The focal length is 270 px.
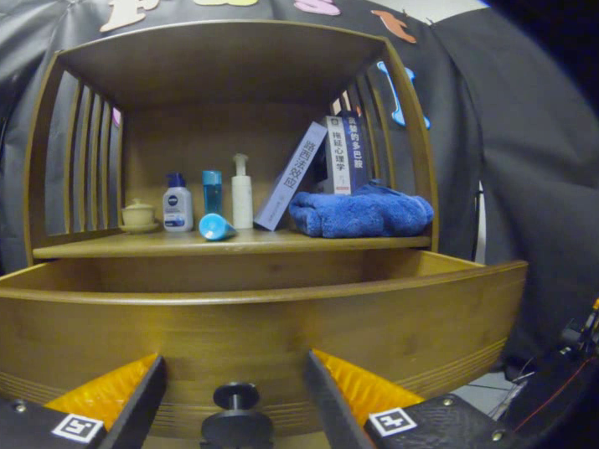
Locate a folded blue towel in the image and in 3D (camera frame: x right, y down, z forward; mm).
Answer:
[360,213], at (74, -17, 325)

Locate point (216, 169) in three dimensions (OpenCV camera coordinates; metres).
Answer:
(-0.195, -0.157, 0.636)

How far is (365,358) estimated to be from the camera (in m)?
0.159

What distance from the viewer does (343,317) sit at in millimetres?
155

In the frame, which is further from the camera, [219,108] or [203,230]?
[219,108]

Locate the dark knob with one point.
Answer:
(236, 396)

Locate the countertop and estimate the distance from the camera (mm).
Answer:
(162,246), 277 mm

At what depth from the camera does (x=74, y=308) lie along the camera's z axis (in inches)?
4.45

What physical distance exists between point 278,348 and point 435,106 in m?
1.049

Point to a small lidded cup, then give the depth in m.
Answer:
[137,215], 0.499 m

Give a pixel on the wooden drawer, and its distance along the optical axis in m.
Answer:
[229,324], 0.137 m

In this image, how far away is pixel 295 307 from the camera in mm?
147

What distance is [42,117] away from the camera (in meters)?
0.243

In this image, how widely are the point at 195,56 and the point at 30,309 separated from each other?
20.53 inches

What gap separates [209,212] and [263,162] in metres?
0.206

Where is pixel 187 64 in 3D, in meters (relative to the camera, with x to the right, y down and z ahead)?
(-0.189, -0.372, 0.420)

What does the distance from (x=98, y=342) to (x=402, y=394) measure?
0.169 meters

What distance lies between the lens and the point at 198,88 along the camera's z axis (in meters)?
0.531

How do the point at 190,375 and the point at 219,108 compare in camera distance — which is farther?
the point at 219,108

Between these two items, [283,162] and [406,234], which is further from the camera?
[283,162]

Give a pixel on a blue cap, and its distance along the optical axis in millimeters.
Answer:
[175, 181], 535 millimeters

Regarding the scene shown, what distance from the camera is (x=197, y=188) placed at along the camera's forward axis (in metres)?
0.626

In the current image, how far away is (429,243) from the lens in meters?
0.342
